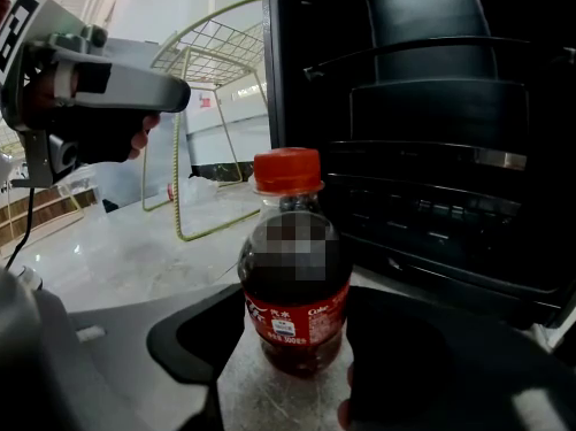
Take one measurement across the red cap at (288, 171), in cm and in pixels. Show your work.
Real span ≈ 2.0 cm
Edges: (288, 148), (288, 194)
Span in the image = 194 - 148 = 46 px
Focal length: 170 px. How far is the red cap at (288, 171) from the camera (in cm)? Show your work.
Distance from the camera = focal length * real span / span in the image = 170 * 2.0 / 46 = 7.4 cm
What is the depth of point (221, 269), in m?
0.235
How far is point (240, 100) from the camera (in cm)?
68.6
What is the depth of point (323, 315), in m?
0.073
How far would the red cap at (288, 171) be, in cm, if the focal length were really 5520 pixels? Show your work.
Distance from the camera = focal length * real span / span in the image = 5520 * 2.0 / 46 = 240.0 cm
